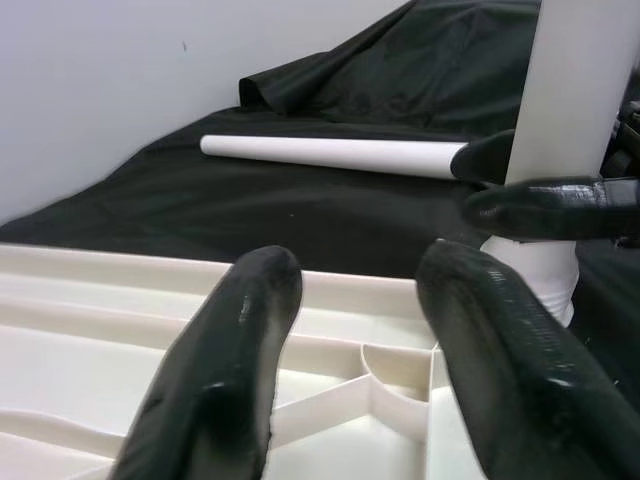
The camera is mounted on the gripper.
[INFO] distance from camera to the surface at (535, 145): 6.8 inches
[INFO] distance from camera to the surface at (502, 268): 2.9 inches
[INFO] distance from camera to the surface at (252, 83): 27.4 inches
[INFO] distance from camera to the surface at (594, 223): 6.0 inches
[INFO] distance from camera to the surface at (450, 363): 3.2 inches
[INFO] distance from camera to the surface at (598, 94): 6.1 inches
